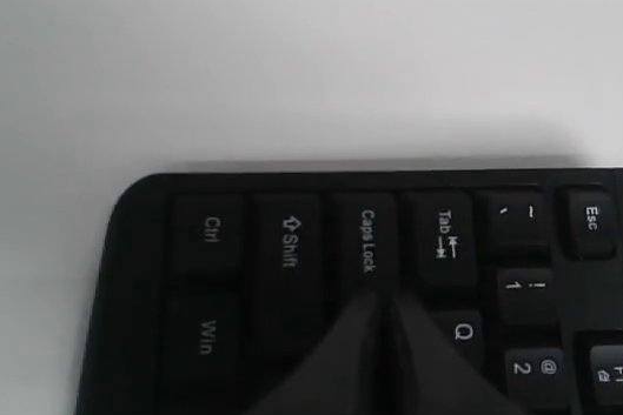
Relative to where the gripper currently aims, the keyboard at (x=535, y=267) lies 1.5 in right and 0.3 in up.
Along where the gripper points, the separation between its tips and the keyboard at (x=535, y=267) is 1.1 in.
